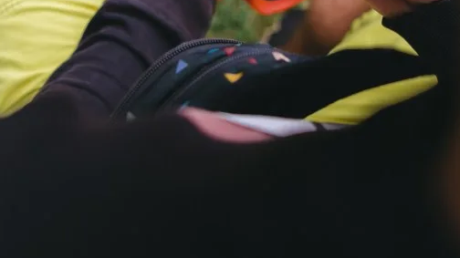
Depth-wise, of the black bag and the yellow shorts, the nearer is the black bag.
